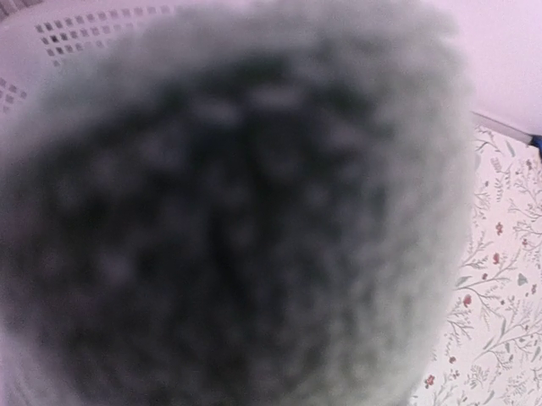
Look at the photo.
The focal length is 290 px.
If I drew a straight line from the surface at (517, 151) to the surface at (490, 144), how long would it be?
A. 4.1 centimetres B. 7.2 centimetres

B.

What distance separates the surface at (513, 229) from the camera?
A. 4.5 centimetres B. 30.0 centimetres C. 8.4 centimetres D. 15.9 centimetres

B.

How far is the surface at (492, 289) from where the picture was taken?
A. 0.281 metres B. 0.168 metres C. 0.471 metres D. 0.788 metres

A.

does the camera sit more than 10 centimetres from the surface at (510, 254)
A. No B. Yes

B.

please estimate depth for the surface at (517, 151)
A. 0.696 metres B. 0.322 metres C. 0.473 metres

B.

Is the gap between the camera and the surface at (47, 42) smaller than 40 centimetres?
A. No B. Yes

B.

